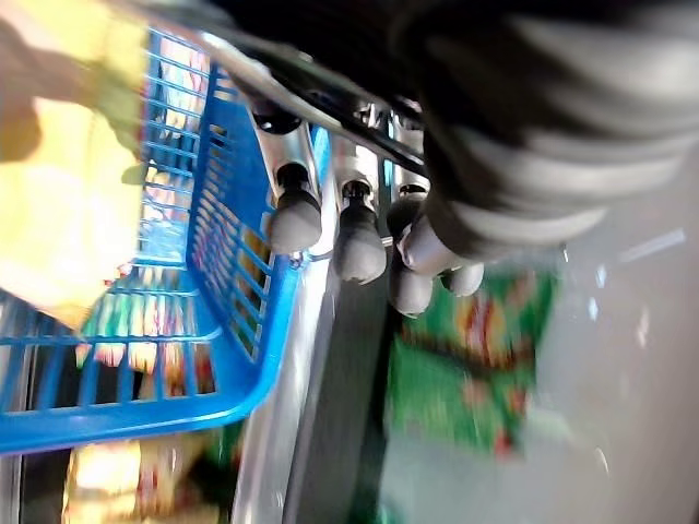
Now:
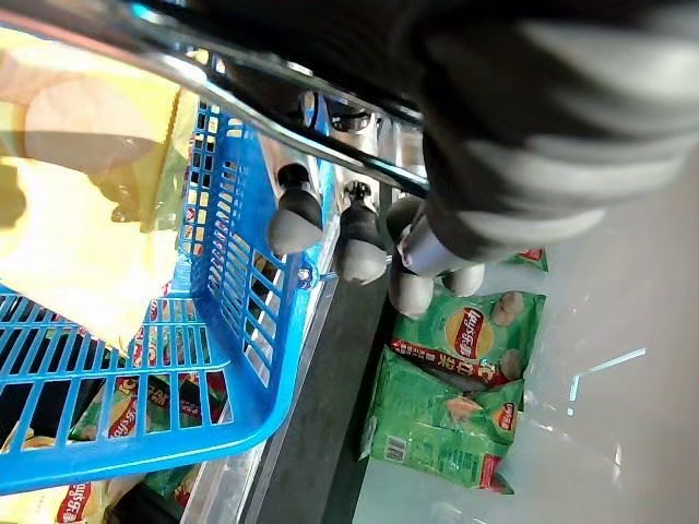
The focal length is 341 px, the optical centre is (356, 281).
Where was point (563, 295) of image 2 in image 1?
[578, 276]
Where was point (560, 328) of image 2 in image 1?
[575, 309]
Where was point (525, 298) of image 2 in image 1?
[539, 280]
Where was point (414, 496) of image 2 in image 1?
[432, 462]
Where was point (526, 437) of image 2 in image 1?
[537, 413]
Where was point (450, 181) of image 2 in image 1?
on the gripper
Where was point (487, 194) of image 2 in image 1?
on the gripper
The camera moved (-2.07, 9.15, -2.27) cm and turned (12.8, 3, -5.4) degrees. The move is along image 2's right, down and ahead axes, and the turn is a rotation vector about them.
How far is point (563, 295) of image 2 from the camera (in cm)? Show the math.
Match in image 1: (578, 276)
Lens distortion: small
Corrected for the turn = (578, 276) rotated by (-12.8, -3, 5.4) degrees = (555, 372)
Parallax in y = 372 - 295 = 77 px
Pixels from centre = 372 - 281 = 91 px
Depth = (focal length * move down - pixels from centre * move ahead) / parallax = (341 * 9.15 - 91 * (-2.27)) / 77 = (3120.15 - (-206.57)) / 77 = 3326.72 / 77 = 43.2 cm
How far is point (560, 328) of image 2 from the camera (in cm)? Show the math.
Match in image 1: (575, 309)
Lens distortion: small
Corrected for the turn = (575, 309) rotated by (-12.8, -3, 5.4) degrees = (554, 407)
Parallax in y = 407 - 328 = 79 px
Pixels from centre = 407 - 281 = 126 px
Depth = (focal length * move down - pixels from centre * move ahead) / parallax = (341 * 9.15 - 126 * (-2.27)) / 79 = (3120.15 - (-286.02)) / 79 = 3406.17 / 79 = 43.1 cm
